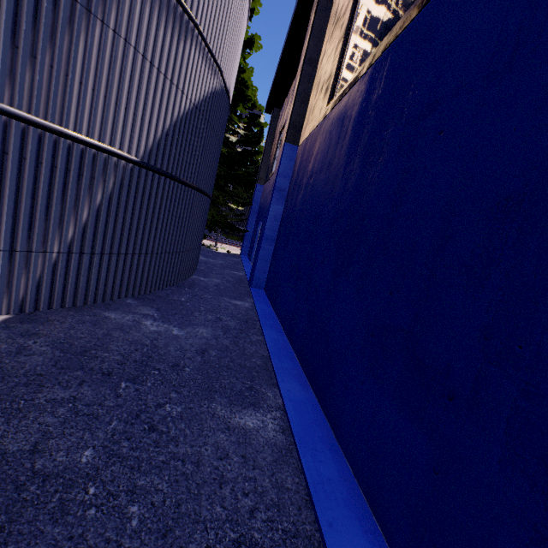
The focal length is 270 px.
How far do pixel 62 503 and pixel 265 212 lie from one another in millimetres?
8923

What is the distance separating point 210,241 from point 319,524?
20969 mm

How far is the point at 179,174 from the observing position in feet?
21.5

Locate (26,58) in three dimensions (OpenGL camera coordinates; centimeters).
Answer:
(-317, 275, -350)

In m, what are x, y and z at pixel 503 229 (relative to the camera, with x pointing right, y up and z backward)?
(1.43, 0.28, -1.72)

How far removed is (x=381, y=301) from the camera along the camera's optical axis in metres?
2.80

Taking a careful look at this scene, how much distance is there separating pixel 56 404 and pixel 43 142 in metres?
3.56

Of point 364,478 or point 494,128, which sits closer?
point 494,128

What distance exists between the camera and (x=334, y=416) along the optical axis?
10.6 ft

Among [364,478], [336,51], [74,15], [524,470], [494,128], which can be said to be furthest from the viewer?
[336,51]

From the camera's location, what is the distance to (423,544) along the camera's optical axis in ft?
5.87

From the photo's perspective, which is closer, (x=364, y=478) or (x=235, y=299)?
(x=364, y=478)

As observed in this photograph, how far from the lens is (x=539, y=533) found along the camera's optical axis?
1.25 m

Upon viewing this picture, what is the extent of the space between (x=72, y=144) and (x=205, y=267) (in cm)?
764

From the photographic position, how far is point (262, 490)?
7.61ft

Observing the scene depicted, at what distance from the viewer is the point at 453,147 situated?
2.28 metres

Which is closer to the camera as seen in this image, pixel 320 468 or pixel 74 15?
pixel 320 468

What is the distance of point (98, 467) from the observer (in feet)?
7.11

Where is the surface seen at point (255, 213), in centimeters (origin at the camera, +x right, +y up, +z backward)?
(-128, 421, -1911)

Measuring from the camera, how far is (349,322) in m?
3.34

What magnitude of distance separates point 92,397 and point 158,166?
4.65m

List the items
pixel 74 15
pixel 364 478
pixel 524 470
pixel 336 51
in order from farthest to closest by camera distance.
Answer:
pixel 336 51 → pixel 74 15 → pixel 364 478 → pixel 524 470

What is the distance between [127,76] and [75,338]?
4.32m
